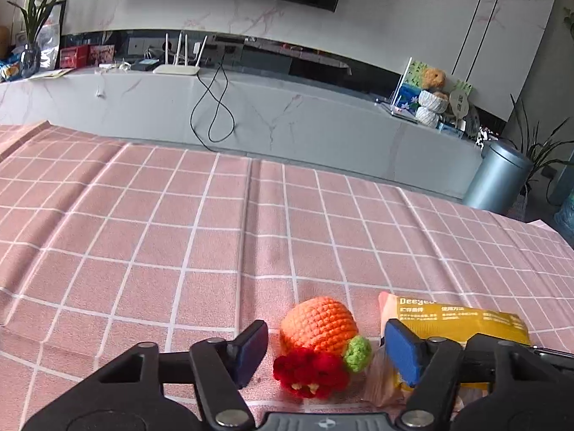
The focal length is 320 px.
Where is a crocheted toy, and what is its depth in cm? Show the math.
Location: (321, 343)
Opposite edges: (284, 317), (348, 381)
Apparent size = √((348 - 284)² + (381 - 317)²) = 91 px
Real size ≈ 4.4 cm
Depth = focal length · real size / apparent size = 320 · 4.4 / 91 = 15.5 cm
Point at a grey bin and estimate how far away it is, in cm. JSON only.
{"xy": [502, 175], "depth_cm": 127.2}
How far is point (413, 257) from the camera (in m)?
0.288
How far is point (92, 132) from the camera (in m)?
1.059
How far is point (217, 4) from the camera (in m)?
1.029
